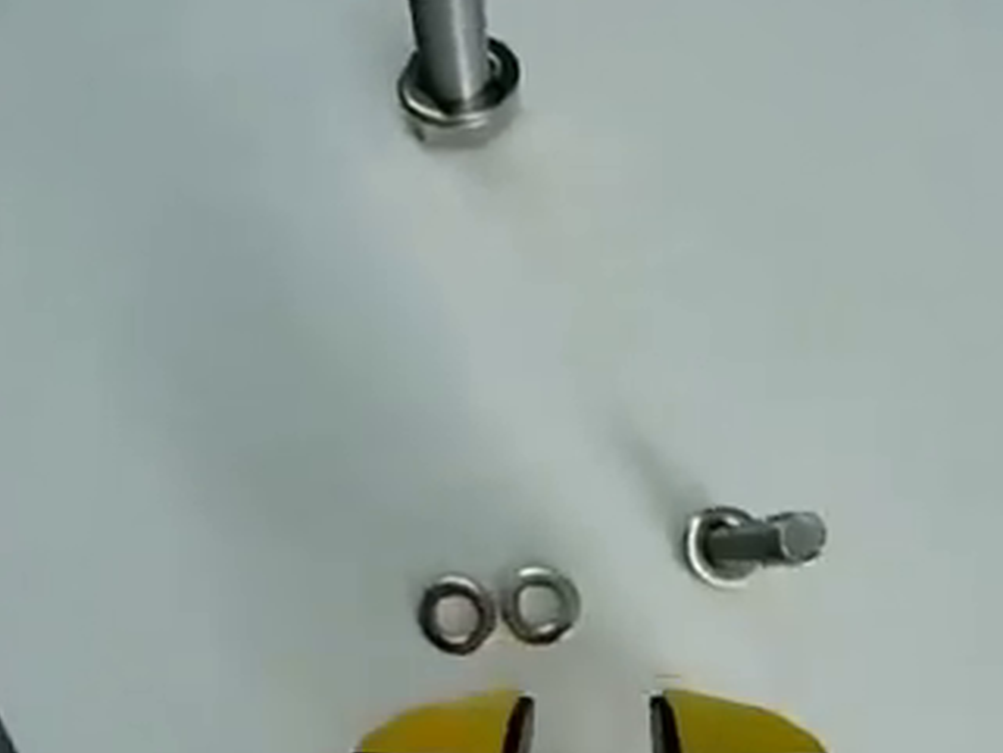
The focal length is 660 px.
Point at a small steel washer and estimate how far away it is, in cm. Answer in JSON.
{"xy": [454, 588], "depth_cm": 15.7}
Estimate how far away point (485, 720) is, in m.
0.093
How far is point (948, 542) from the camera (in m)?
0.164
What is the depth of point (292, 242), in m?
0.178
